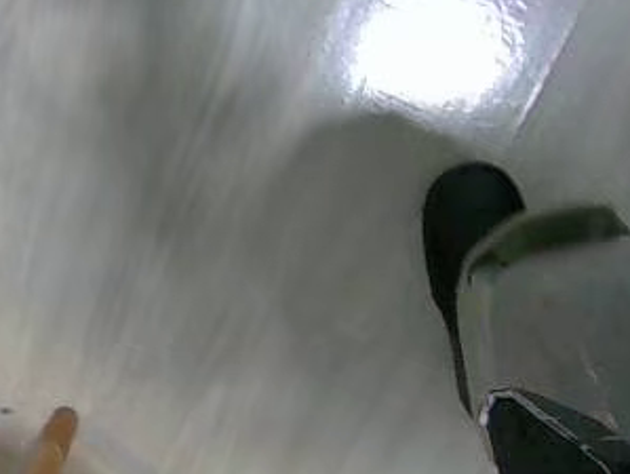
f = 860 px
the spot at (306, 262) camera depth = 632 millimetres
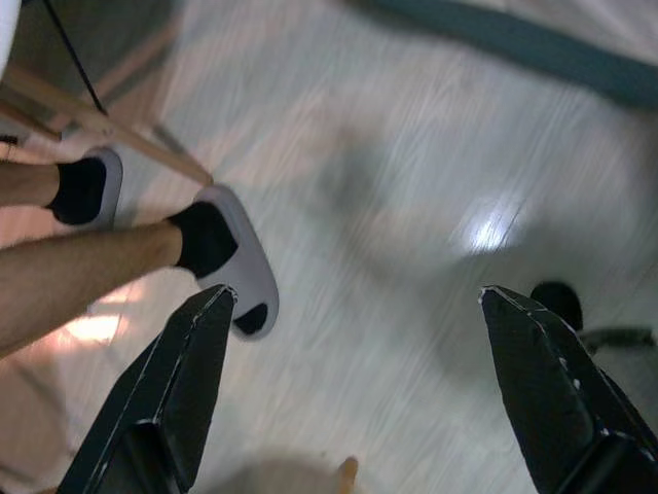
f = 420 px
the spot at (153, 224) camera depth = 573 millimetres
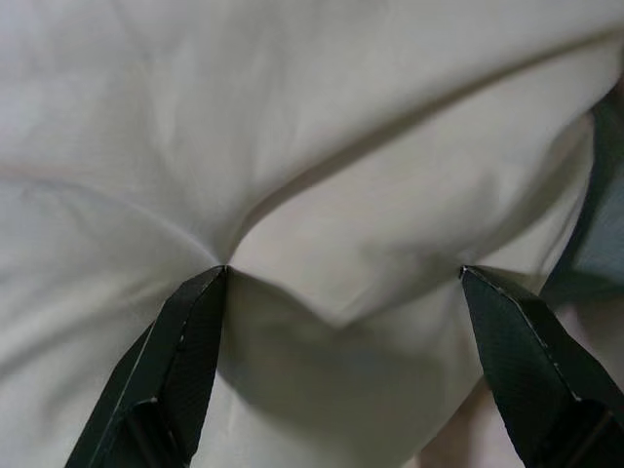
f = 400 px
the spot at (515, 313) camera depth = 86 millimetres
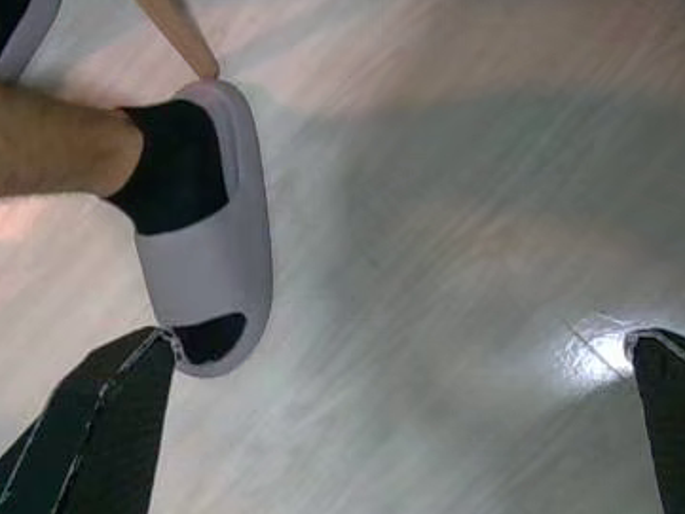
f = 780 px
the spot at (55, 61) camera depth = 763 millimetres
